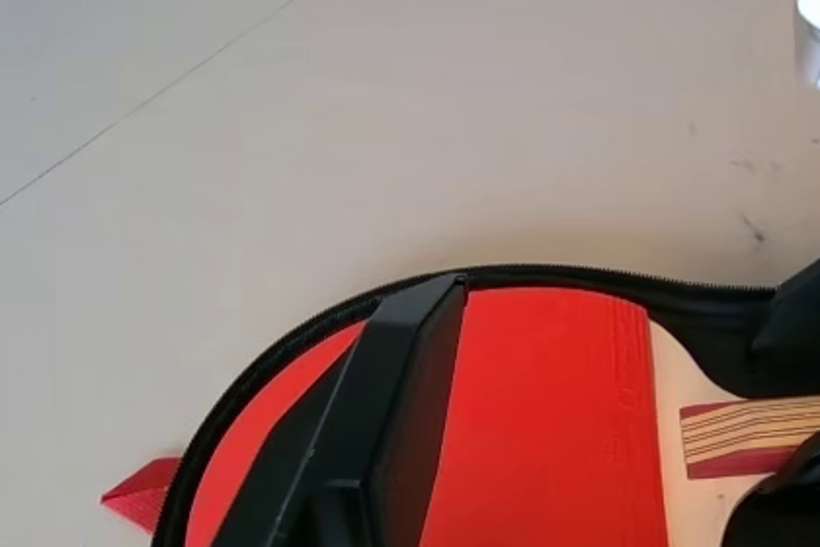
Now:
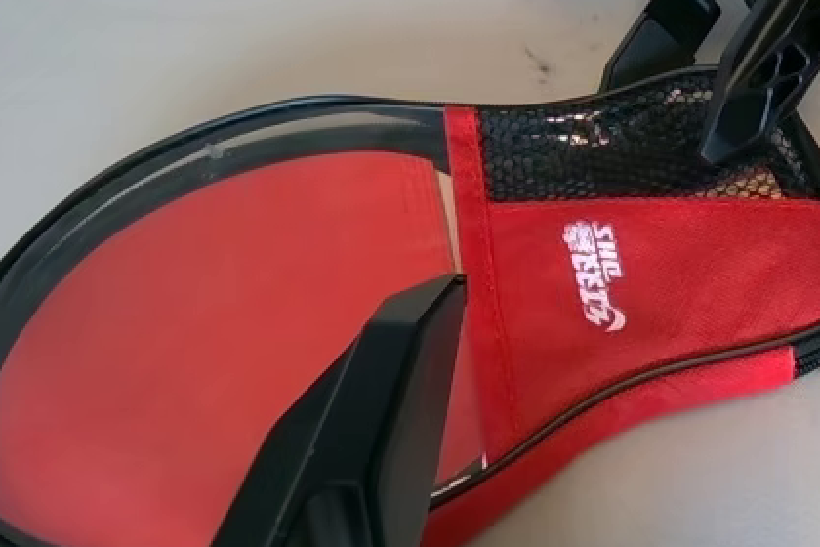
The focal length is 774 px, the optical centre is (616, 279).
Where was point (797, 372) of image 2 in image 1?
out of view
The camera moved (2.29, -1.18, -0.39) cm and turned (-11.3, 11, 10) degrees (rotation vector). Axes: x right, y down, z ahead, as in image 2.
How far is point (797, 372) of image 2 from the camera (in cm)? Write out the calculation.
Match in image 1: out of view, so can't triangulate
Depth by eye: about 24.5 cm
